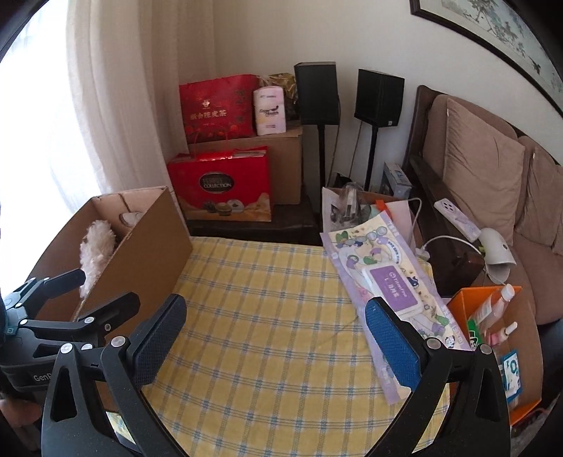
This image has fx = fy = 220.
<question>Depth estimate for the point at (254, 248), please. I need it in inches. Round it. Return JSON.</question>
<answer>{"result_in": 16}</answer>
<question>Could you tell me how far apart the point at (246, 82) and the point at (324, 96) really are? I need it in inches. Round it. Return JSON.</question>
<answer>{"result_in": 10}</answer>
<question>Any yellow checked cloth in view? Return JSON.</question>
<answer>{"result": true}</answer>
